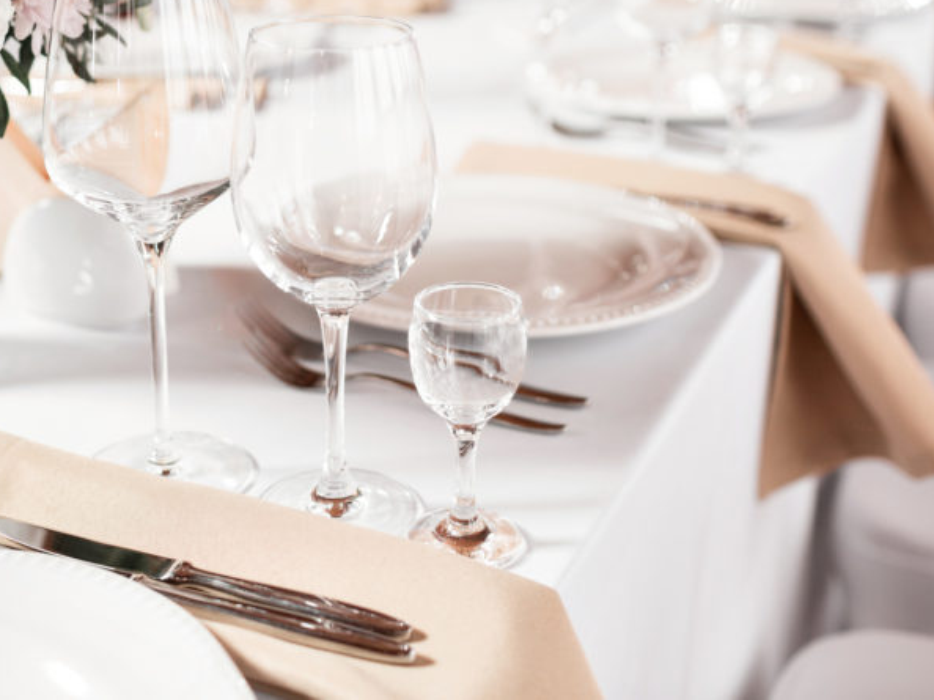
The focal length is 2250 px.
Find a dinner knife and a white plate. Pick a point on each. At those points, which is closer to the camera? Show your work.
Dinner knife: at (219, 607), depth ≈ 86.1 cm
White plate: at (558, 252), depth ≈ 119.7 cm
Depths: 86.1 < 119.7
Answer: dinner knife
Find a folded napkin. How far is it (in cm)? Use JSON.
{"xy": [816, 323], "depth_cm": 124.5}
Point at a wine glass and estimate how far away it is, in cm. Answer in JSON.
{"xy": [143, 123], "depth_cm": 95.5}
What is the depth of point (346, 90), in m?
0.886
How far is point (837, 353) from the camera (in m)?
1.225
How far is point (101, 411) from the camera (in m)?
1.054
